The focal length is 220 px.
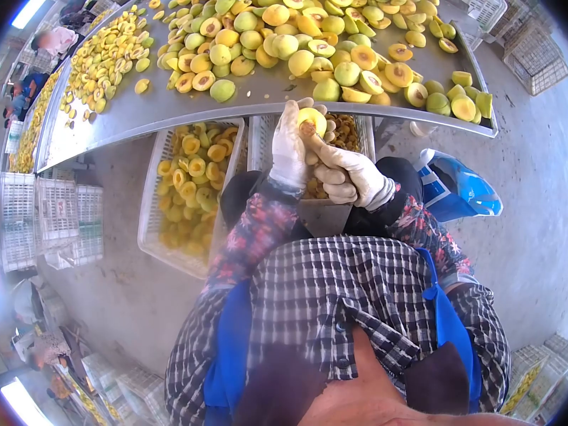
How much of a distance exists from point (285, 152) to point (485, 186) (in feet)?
2.090

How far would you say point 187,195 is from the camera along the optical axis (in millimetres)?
664

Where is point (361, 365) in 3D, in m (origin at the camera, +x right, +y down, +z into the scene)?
(0.074, 0.145, 0.161)

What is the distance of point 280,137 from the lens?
0.307 metres

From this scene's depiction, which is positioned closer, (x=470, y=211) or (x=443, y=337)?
(x=443, y=337)

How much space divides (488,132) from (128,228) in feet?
5.234

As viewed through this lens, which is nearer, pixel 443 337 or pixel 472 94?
pixel 443 337

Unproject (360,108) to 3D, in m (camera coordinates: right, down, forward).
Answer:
(0.147, -0.200, 0.366)

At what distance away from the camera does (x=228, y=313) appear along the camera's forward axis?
0.749 feet

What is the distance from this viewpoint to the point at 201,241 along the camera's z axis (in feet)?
2.394

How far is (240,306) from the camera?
0.240 meters

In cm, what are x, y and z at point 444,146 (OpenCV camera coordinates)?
(66.2, -28.1, 69.3)

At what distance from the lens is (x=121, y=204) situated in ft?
3.409

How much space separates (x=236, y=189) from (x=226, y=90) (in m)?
0.238

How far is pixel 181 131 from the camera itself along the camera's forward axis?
0.694 metres

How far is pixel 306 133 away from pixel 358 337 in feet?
0.940

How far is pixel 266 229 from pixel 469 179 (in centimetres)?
68.7

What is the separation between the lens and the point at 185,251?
0.751 meters

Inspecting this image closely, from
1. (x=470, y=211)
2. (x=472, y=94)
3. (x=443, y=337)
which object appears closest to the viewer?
(x=443, y=337)

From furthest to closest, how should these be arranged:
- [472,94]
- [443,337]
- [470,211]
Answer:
[470,211] > [472,94] > [443,337]

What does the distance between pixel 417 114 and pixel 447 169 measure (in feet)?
1.059

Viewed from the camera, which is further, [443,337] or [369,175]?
[369,175]

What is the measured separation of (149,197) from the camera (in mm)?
696
